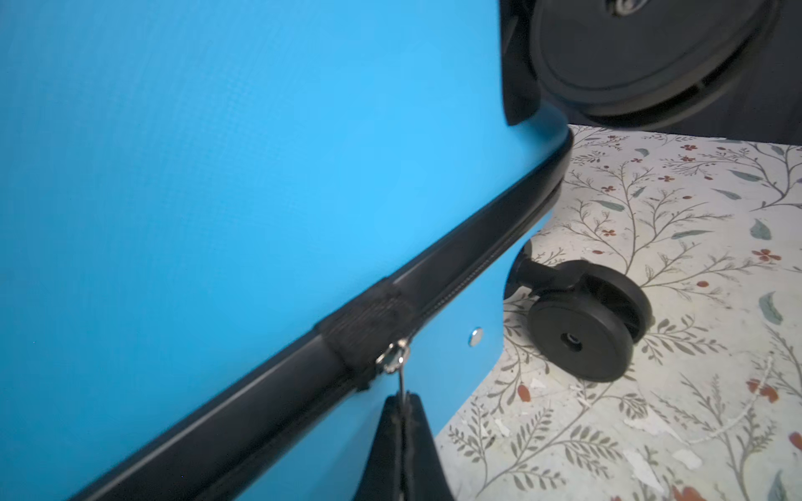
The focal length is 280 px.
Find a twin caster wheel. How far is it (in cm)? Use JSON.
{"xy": [589, 319], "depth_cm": 15.2}
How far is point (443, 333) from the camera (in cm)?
12.5
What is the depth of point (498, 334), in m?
0.173
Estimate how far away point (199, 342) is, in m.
0.063
